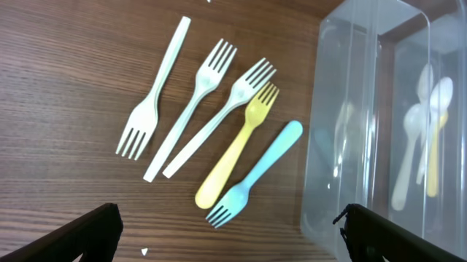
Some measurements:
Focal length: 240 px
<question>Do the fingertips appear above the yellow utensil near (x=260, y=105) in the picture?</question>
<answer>no</answer>
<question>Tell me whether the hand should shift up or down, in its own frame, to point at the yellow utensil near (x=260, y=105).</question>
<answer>down</answer>
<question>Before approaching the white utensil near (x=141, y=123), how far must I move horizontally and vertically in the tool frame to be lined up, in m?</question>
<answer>left 0.092, then down 0.025</answer>
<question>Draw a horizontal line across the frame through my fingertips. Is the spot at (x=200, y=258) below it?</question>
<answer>yes</answer>
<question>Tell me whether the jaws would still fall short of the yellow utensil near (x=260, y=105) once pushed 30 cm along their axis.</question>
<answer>no</answer>
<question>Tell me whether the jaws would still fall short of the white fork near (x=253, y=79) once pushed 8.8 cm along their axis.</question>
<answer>yes</answer>
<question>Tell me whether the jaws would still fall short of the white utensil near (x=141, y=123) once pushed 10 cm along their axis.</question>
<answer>yes</answer>
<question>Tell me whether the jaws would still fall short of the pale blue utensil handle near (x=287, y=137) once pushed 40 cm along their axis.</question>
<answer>no</answer>
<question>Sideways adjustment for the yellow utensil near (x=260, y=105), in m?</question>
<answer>right 0.031</answer>
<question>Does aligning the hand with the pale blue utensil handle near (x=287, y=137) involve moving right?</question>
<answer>yes</answer>
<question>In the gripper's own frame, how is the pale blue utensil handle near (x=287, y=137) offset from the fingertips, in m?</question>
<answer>right 0.065, then down 0.059, then forward 0.181</answer>
